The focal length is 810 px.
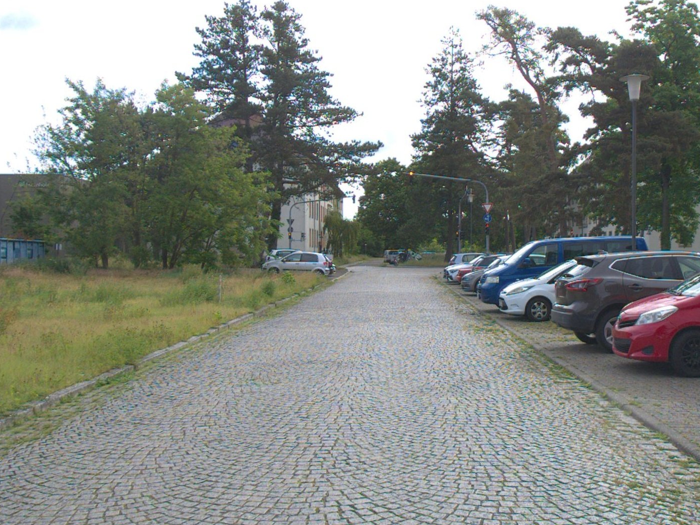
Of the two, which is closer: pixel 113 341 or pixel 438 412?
pixel 438 412

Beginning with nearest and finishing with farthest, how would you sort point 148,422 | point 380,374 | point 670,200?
point 148,422 < point 380,374 < point 670,200

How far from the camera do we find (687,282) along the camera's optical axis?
37.9ft

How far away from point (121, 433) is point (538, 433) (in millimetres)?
3668

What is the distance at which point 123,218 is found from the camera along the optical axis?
41.0 metres

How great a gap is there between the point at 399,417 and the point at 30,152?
40830 millimetres

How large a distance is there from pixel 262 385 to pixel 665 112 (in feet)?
167

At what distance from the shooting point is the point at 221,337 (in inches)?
630

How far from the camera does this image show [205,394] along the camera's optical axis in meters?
9.17

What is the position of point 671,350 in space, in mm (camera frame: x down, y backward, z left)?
(1087, -10239, -4143)

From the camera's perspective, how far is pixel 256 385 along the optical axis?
9865 millimetres

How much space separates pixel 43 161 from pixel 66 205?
252 cm

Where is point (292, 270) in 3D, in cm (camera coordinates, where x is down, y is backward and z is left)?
(32, -3792, 266)

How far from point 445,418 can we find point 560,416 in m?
1.13

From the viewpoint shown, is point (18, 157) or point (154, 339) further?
point (18, 157)

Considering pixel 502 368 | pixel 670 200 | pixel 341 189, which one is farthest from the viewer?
pixel 341 189

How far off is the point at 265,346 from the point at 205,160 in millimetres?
31007

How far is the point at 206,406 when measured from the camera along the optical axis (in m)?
8.44

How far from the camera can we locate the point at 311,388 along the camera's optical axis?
9.43 meters

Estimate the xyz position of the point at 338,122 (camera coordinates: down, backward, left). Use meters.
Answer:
(-10.80, -65.38, 0.88)

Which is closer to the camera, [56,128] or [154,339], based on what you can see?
[154,339]

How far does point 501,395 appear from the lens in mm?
8898

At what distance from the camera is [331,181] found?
211ft
